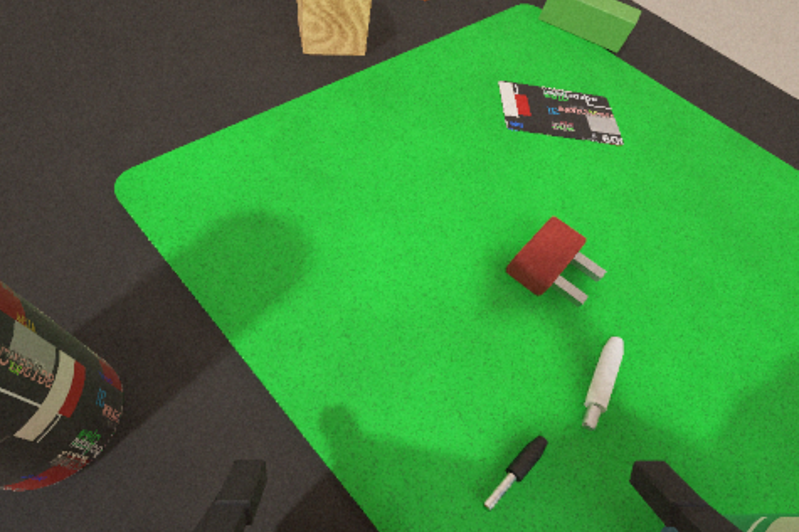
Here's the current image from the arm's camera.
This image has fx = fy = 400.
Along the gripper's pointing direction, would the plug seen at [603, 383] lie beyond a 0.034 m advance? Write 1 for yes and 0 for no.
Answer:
1
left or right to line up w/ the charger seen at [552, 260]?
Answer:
Right.
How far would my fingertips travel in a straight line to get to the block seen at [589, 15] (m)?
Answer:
0.39 m.
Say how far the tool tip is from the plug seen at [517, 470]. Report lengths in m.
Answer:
0.06 m.
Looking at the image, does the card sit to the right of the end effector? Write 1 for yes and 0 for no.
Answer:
1
